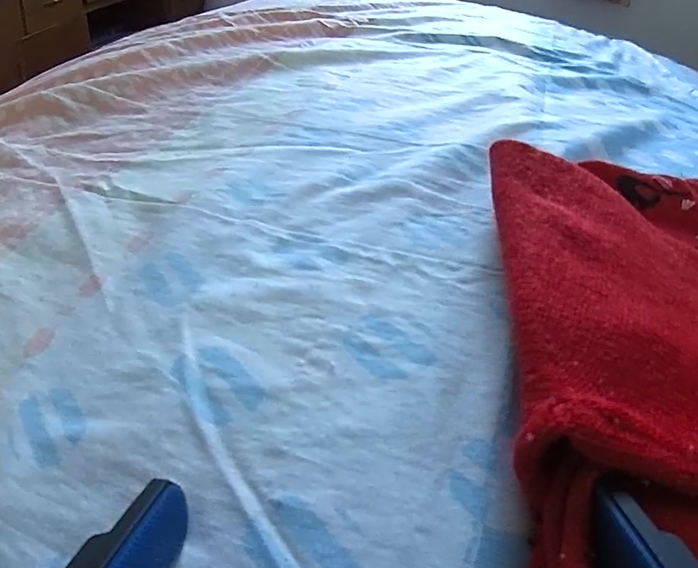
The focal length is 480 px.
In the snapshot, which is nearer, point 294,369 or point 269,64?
point 294,369

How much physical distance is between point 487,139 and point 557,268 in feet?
0.53

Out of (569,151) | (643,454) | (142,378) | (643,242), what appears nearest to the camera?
(643,454)

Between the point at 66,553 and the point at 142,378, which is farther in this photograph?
the point at 142,378

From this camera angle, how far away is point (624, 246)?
0.15 meters

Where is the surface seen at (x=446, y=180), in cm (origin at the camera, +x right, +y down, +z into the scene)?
(4.9, -5.4, 23.6)

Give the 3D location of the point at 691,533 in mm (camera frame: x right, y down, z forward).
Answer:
(85, 59, 83)

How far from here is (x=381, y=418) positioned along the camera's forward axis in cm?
12.8

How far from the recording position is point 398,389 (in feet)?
0.45

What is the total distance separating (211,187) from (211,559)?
0.17 m

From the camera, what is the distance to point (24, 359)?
0.14 metres

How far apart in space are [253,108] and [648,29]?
76.90 inches

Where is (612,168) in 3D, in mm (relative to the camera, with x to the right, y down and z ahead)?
(145, -69, 232)

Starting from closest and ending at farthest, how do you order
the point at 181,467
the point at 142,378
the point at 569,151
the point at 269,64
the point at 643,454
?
the point at 643,454, the point at 181,467, the point at 142,378, the point at 569,151, the point at 269,64

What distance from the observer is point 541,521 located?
0.10 meters

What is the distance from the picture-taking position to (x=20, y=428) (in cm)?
11.6

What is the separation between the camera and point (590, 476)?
3.66 inches

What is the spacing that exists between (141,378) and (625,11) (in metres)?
2.12

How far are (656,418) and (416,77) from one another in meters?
0.36

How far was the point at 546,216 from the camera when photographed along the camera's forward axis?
16.5 centimetres

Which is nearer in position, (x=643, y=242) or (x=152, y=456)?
(x=152, y=456)

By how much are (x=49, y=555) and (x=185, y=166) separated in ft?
0.67

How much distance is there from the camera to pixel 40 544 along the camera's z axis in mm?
91
